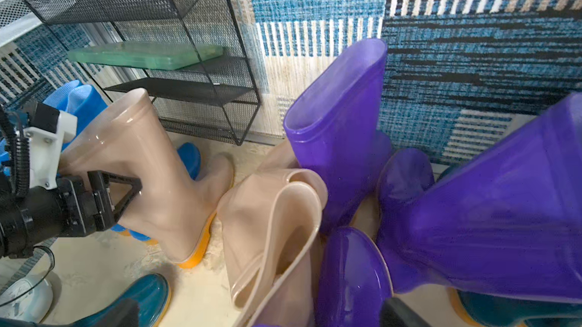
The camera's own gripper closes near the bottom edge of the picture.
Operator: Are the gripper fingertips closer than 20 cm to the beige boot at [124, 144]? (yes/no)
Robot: no
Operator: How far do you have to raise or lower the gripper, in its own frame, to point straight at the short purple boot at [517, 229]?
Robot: down: 4.2 cm
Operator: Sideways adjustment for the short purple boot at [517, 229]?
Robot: right: 20.5 cm
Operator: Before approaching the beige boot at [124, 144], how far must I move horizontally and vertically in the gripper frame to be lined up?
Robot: left: 17.6 cm and down: 2.8 cm
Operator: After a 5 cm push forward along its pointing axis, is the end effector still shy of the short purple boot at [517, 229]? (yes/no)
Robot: yes
